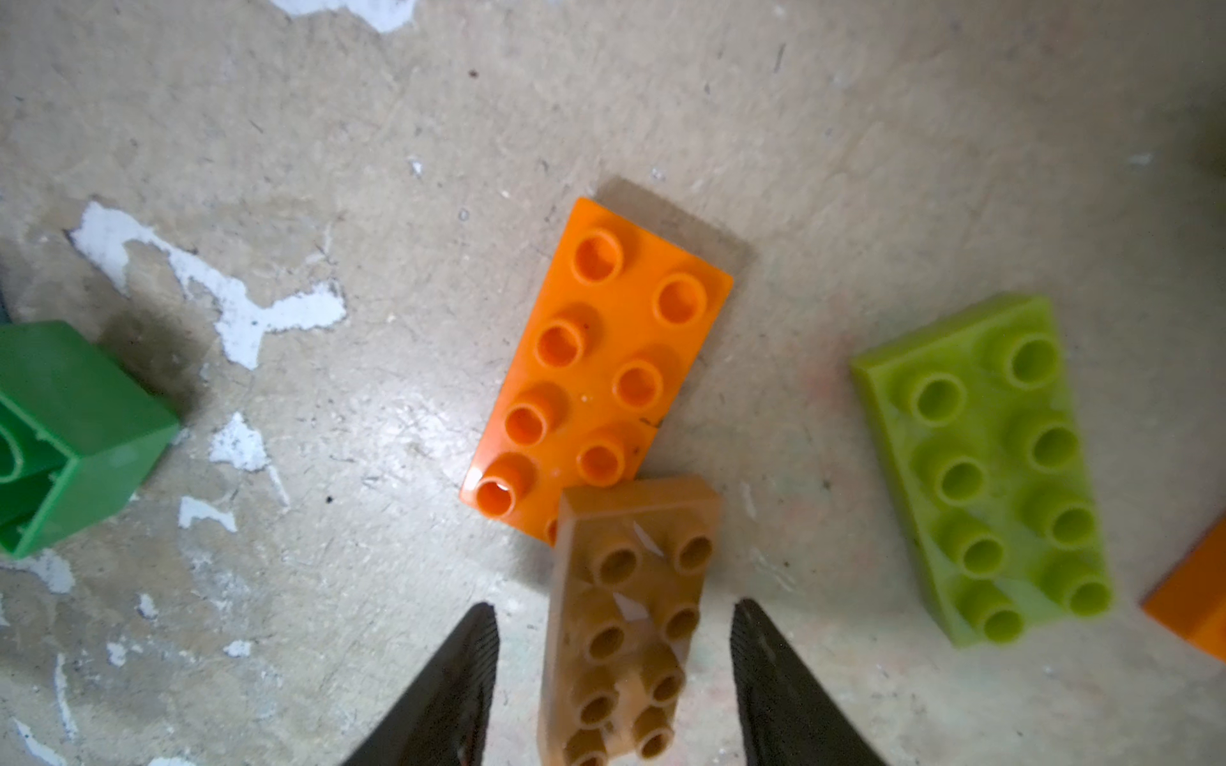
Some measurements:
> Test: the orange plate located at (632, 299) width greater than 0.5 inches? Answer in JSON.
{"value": true}
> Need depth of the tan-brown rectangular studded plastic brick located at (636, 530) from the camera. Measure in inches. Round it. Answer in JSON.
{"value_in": 3}
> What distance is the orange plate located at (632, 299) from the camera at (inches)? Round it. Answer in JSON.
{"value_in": 3}
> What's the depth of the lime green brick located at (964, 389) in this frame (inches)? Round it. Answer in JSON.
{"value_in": 3}
